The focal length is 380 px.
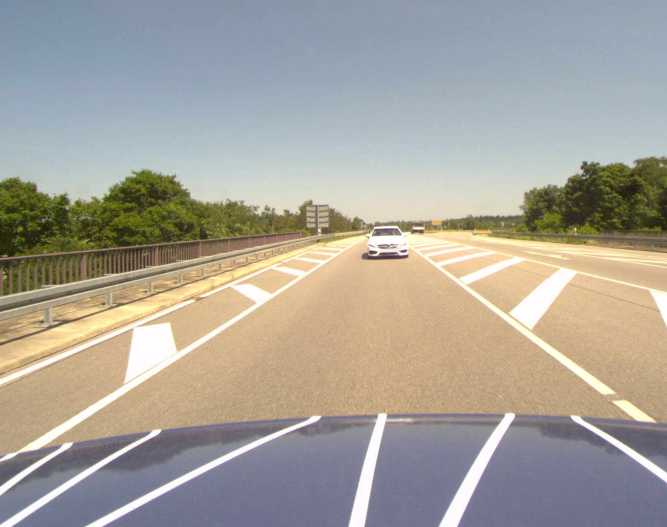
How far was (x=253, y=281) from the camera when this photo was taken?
12.3 metres

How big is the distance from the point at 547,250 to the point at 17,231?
5000cm

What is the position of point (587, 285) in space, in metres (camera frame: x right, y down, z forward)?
(6.31, 0.56, 8.67)

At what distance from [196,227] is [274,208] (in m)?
8.43

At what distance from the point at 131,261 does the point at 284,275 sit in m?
4.70

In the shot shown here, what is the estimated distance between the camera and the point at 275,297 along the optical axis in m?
9.32

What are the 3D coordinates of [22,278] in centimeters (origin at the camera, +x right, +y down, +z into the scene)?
(-520, 20, 726)

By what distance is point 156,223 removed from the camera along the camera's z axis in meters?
37.0

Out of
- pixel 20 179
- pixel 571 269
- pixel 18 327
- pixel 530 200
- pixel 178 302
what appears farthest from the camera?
pixel 530 200

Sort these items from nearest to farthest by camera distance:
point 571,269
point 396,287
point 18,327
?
point 18,327
point 396,287
point 571,269

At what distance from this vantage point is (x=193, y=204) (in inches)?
1623

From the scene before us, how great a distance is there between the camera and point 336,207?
76.7 meters

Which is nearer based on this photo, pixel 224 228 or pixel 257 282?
pixel 257 282

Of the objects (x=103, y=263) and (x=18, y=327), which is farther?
(x=103, y=263)

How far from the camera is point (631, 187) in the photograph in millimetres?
46449

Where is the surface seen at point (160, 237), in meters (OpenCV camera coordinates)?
(-15.40, -2.54, 36.68)

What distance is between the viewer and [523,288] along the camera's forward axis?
28.2ft

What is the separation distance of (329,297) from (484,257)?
32.5 ft

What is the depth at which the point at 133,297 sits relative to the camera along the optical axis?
965 cm

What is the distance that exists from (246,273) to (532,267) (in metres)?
9.97

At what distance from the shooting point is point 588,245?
24801 millimetres

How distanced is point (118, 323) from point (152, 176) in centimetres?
3531

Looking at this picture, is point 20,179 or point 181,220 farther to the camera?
point 20,179
